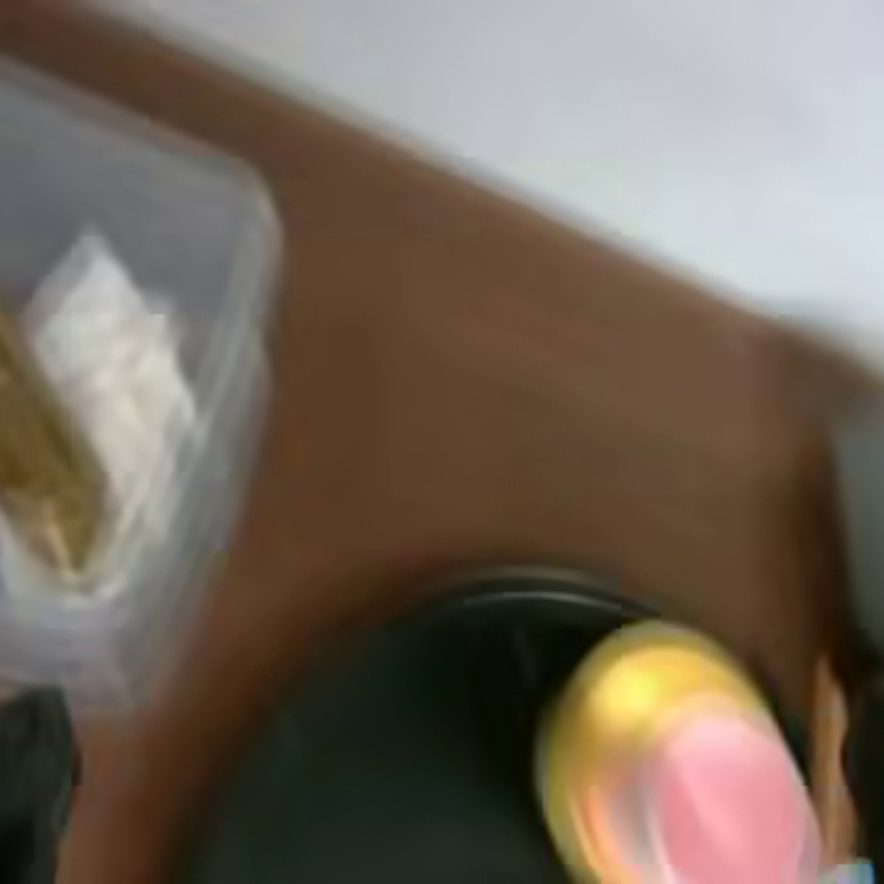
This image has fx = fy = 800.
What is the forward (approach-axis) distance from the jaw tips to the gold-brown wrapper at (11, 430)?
8.5 inches.
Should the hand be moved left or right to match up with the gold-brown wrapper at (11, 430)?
Left.
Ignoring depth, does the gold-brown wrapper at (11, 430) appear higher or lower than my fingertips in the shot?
Higher.
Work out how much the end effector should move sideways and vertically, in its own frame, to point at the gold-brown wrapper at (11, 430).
Left: 7.2 inches, then down: 2.5 inches.
